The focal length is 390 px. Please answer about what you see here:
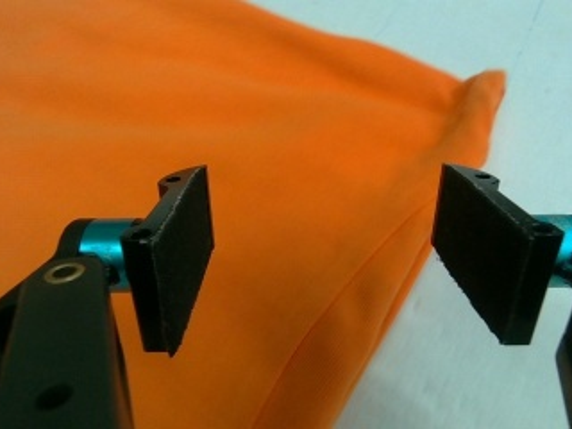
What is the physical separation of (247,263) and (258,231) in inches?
0.56

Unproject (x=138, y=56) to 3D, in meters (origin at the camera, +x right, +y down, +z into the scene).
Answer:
(-0.077, -0.083, 0.203)

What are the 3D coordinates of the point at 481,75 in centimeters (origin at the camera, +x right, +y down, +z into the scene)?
(9.6, -6.8, 18.9)

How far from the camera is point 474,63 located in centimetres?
20.2

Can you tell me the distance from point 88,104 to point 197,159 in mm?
65

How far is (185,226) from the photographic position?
9.0 centimetres

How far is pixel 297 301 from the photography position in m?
0.14

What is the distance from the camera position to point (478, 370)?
132mm

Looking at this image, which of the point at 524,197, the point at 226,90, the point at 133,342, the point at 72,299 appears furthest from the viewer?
the point at 226,90

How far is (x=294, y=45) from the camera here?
7.98 inches

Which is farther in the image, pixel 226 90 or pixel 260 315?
pixel 226 90

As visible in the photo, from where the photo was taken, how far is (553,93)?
0.19 m

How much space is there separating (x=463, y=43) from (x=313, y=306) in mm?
167

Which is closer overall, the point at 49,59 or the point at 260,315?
the point at 260,315

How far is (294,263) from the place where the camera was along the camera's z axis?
0.490 ft

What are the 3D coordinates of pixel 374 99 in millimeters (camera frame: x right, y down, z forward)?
(43, -56, 188)

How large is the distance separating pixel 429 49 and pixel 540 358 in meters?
0.16

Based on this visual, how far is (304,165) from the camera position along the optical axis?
169 millimetres

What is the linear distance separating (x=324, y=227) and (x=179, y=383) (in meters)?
0.08

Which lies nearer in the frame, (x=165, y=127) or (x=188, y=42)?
(x=165, y=127)

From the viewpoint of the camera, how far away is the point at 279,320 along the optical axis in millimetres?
139

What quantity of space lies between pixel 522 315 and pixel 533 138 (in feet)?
0.43

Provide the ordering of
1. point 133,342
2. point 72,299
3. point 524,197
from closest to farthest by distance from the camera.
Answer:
point 72,299 < point 133,342 < point 524,197
